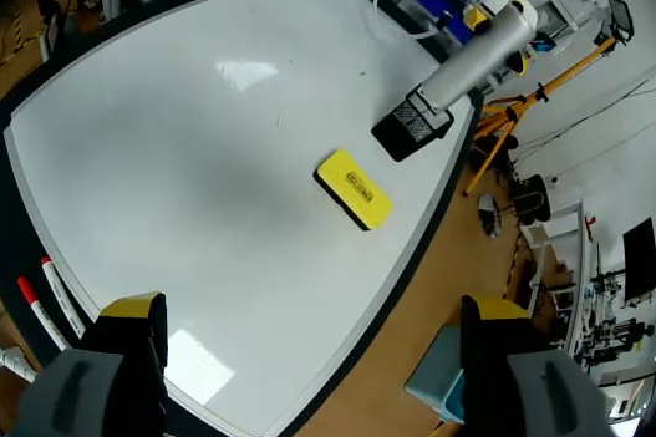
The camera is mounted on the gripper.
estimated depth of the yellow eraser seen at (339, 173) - 0.331 meters
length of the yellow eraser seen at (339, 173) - 0.109 meters
